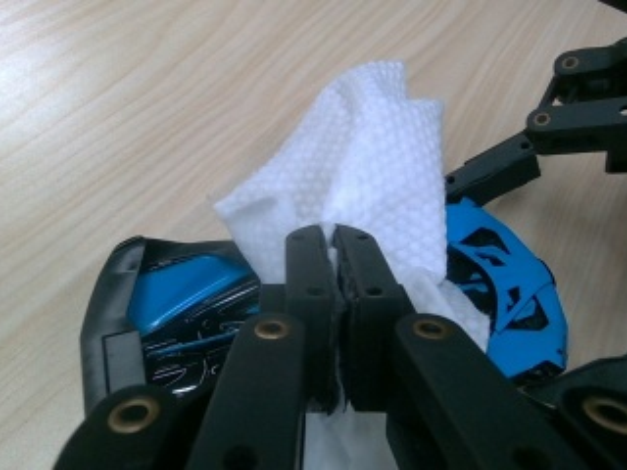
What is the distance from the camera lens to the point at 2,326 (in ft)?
0.417

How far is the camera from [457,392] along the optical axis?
5.4cm

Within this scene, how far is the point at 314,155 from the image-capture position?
0.349 ft

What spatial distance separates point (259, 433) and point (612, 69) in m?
0.166

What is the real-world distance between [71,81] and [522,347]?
20.6cm

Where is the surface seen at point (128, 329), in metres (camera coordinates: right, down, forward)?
(-0.047, 0.024, 0.104)

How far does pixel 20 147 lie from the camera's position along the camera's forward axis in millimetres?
161

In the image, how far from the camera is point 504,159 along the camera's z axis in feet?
0.528

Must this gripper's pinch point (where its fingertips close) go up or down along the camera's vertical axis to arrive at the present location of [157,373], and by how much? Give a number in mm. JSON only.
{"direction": "down", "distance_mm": 28}

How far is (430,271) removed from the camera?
0.103 m

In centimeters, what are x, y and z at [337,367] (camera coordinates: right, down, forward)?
(0.4, 2.4, 7.7)

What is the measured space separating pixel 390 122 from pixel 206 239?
8.2 cm

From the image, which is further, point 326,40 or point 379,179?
point 326,40

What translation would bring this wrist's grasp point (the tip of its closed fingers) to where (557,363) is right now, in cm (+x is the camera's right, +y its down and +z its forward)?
(6.7, 3.1, 1.4)

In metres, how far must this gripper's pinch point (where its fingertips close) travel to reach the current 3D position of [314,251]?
0.029

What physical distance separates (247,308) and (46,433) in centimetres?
6.9

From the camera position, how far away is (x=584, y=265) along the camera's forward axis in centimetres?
18.3

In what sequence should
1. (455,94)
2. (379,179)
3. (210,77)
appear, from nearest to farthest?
1. (379,179)
2. (210,77)
3. (455,94)

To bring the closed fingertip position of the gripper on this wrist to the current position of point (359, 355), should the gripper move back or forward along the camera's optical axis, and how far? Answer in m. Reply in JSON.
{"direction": "back", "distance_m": 0.040}

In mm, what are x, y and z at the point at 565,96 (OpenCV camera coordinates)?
(93, -51, 162)

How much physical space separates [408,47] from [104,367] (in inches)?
8.71

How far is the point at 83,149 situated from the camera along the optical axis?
0.166m

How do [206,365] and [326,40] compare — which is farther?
[326,40]

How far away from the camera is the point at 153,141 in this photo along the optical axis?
0.174 meters

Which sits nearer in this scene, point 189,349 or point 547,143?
point 189,349

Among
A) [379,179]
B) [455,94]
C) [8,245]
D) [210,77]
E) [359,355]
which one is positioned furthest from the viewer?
[455,94]

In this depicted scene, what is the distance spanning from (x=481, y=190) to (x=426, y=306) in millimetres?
87
